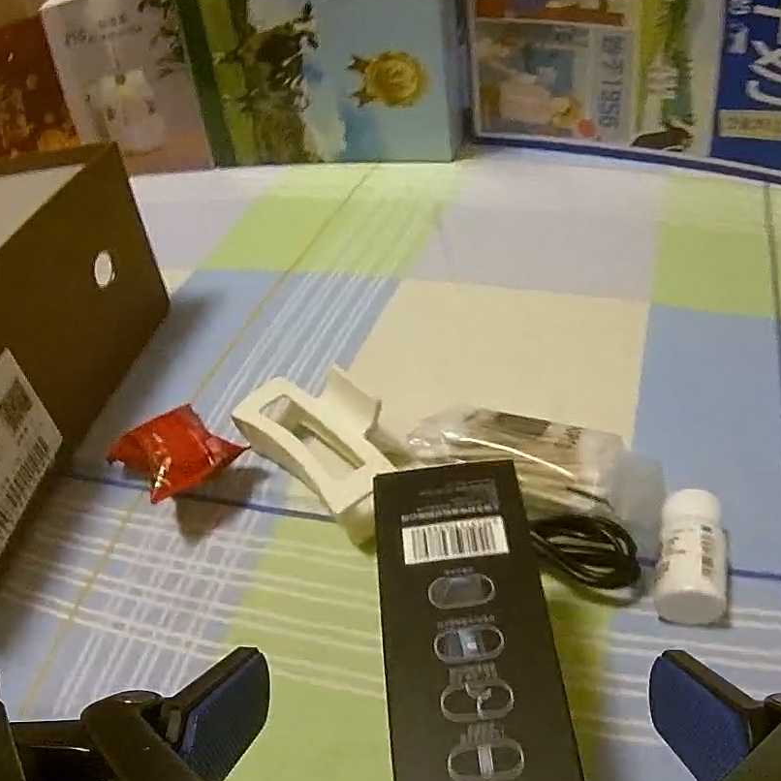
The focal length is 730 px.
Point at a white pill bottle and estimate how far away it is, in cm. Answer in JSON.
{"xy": [694, 552], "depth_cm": 26.0}
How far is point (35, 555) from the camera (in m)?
0.307
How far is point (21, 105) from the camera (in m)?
0.514
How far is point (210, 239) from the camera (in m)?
0.476
